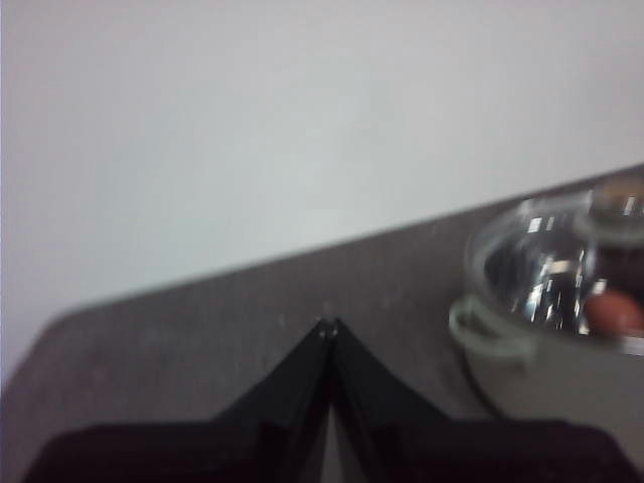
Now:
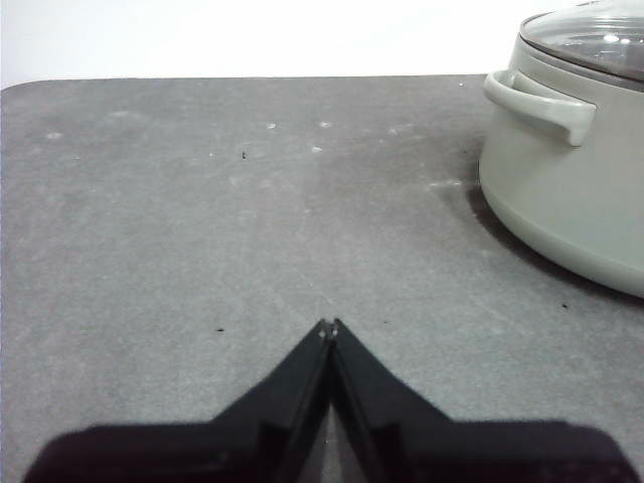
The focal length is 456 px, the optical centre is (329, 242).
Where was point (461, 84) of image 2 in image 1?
[432, 228]
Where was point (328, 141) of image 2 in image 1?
hidden
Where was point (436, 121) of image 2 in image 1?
[419, 280]
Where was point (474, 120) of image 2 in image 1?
[451, 272]
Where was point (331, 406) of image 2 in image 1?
on the gripper
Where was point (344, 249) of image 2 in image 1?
hidden
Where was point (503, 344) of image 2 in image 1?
out of view
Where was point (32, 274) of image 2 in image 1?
out of view
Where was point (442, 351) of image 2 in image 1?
out of view
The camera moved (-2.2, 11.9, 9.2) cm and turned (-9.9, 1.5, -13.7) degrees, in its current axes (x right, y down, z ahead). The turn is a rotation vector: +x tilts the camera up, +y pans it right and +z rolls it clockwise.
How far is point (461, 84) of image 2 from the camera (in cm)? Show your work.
Same point in image 1: (432, 228)
Lens distortion: small
With the camera's turn undone = (432, 228) rotated by (9.9, -1.5, 13.7) degrees = (431, 173)
Disparity in y = 173 - 84 = 89 px
Pixels from centre = 173 - 242 = -69 px
Depth = (focal length * move down - pixels from centre * move ahead) / disparity = (456 * 11.9 - (-69) * 9.2) / 89 = (5426.4 - (-634.8)) / 89 = 6061.2 / 89 = 68.1 cm
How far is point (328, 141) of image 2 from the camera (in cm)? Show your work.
Same point in image 1: hidden, so can't triangulate
Depth by eye ≈ 51.2 cm
